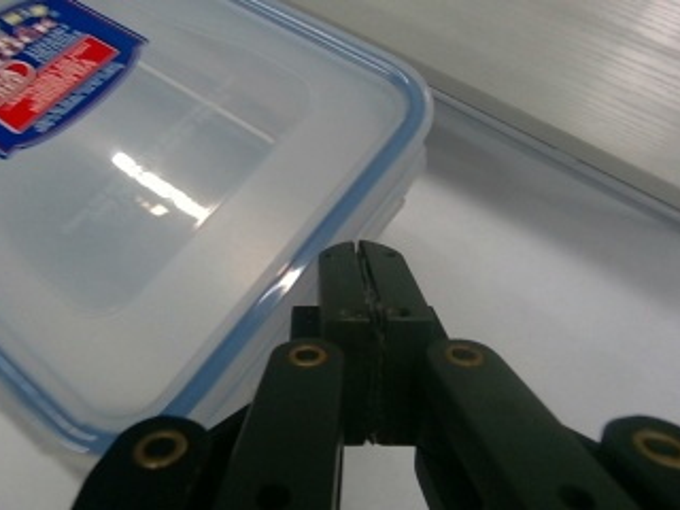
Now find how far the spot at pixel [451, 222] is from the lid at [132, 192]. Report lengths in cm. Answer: Approximately 12 cm.
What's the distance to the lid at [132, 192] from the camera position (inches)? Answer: The depth is 4 in.
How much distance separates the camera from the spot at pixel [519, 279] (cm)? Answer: Somewhere near 18 cm.
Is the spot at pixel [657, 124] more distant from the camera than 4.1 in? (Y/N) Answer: Y.
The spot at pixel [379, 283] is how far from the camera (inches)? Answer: The spot at pixel [379, 283] sits about 4 in away.
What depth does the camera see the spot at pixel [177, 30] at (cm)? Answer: 13 cm, roughly.
